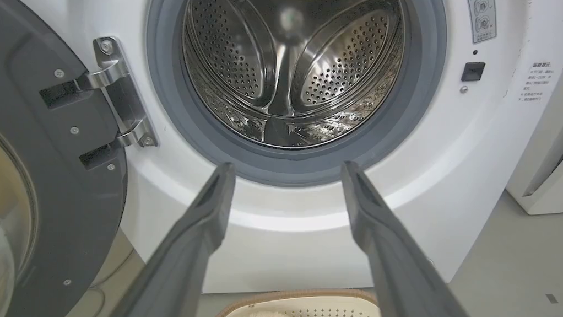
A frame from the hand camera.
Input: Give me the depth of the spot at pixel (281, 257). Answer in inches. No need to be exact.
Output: 19in
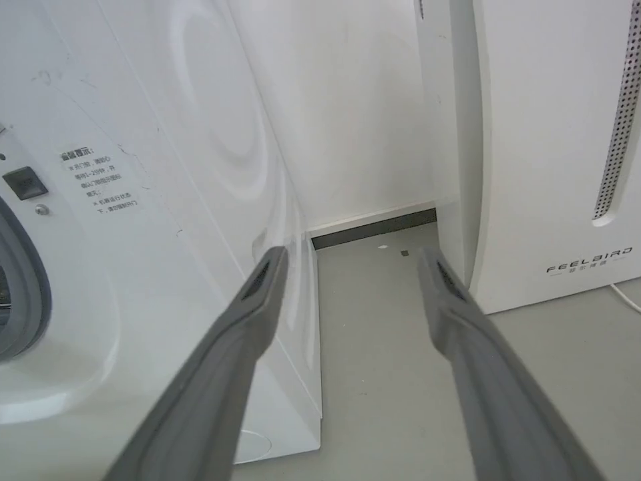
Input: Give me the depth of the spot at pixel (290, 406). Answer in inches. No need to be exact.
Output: 16in
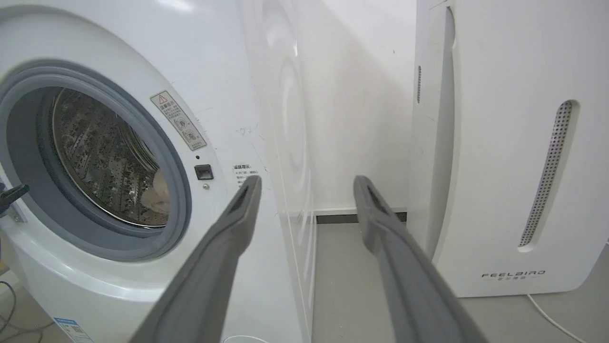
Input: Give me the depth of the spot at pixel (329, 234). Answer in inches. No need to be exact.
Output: 35in
